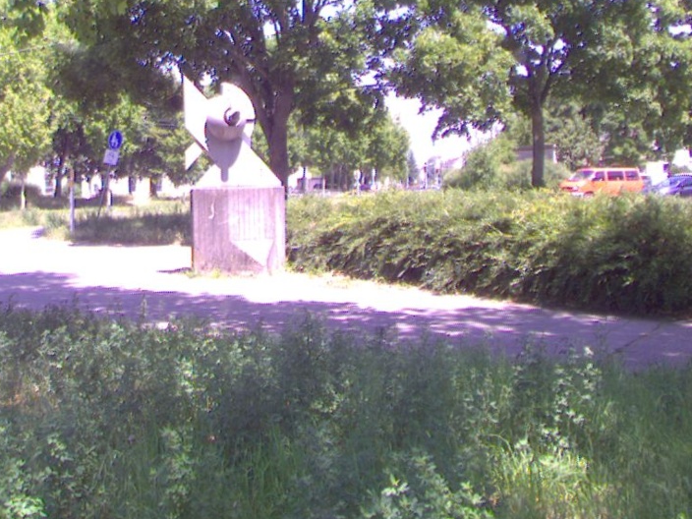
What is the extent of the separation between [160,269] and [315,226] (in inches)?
121

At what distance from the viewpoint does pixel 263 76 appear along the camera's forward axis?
30760 mm

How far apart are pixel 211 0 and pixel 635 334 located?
14.7 metres

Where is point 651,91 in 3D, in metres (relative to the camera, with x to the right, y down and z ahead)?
(8.24, -4.52, 28.70)

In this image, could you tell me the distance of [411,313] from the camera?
457 inches

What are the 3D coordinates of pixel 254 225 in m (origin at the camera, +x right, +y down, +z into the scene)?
(-1.54, -0.53, 15.98)

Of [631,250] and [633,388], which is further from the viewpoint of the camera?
[631,250]

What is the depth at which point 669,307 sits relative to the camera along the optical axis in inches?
439

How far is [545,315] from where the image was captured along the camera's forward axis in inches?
452

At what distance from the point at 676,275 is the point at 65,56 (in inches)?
703

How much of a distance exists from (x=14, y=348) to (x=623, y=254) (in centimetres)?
702

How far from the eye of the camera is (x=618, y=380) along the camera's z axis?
7.03 metres

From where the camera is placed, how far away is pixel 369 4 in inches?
830

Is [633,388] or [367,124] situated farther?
[367,124]

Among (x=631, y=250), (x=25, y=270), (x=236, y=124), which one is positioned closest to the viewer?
(x=631, y=250)

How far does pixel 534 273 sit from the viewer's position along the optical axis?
489 inches

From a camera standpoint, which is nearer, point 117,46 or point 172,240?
point 117,46

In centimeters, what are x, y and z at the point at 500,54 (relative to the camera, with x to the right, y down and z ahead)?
(392, -519, 2629)

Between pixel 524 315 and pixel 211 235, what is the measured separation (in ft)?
19.7

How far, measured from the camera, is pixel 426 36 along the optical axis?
71.6 ft

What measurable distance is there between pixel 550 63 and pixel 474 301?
19095 mm

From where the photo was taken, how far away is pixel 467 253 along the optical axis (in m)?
13.4

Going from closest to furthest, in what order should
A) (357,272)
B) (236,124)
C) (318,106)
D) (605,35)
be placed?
(357,272) → (236,124) → (605,35) → (318,106)
